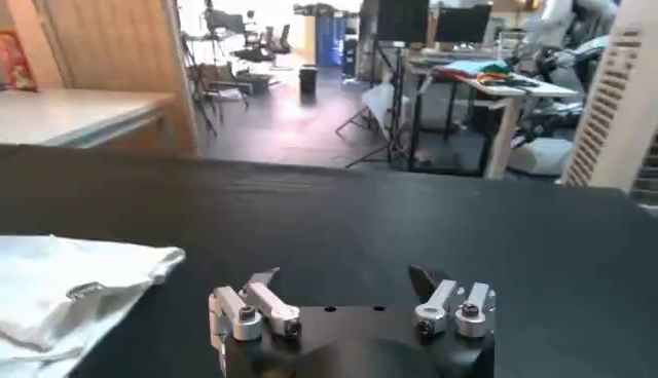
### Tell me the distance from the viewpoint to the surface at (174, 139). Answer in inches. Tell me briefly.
It's roughly 50.7in from the lens.

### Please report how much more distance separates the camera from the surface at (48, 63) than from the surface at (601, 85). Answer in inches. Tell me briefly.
About 9.9in further away.

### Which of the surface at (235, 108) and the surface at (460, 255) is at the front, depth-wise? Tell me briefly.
I'd say the surface at (460, 255).

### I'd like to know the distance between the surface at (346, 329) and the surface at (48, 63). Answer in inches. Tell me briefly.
My estimate is 72.7in.

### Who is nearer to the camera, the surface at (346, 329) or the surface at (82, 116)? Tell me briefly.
The nearer one is the surface at (346, 329).

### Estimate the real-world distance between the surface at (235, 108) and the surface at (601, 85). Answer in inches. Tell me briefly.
My estimate is 159.1in.

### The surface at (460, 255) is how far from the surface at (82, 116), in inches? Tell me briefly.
That's roughly 41.7in.

